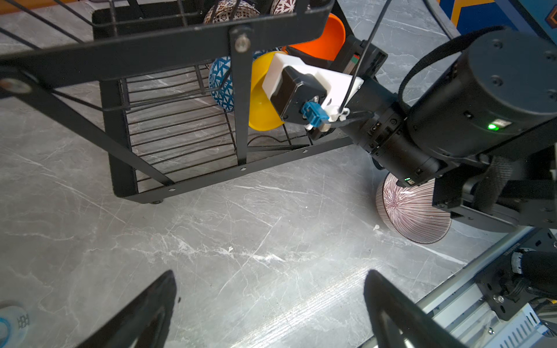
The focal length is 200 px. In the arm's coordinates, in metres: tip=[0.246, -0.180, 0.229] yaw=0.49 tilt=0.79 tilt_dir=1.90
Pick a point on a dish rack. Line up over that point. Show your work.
Dish rack: at (178, 145)
Where the gripper would land: (252, 251)
Gap right in the picture ≈ -0.125 m
Gap up in the picture ≈ 0.154 m
Picture right, in the arm's axes = (cos(yaw), sin(yaw)) = (cos(0.49), sin(0.49)) = (0.882, 0.471)
Picture up, in the arm's axes = (-sin(yaw), cos(yaw)) = (-0.471, 0.882)
Move = gap right × picture right + gap up × picture up = -0.125 × (0.882, 0.471) + 0.154 × (-0.471, 0.882) = (-0.183, 0.077) m
Goal = tip + move = (0.246, -0.180) + (-0.183, 0.077) = (0.063, -0.103) m
Distance to move = √((-0.183)² + 0.077²) = 0.199 m
Lined up before the move (within 0.02 m)? 0.199 ≥ 0.02, so no
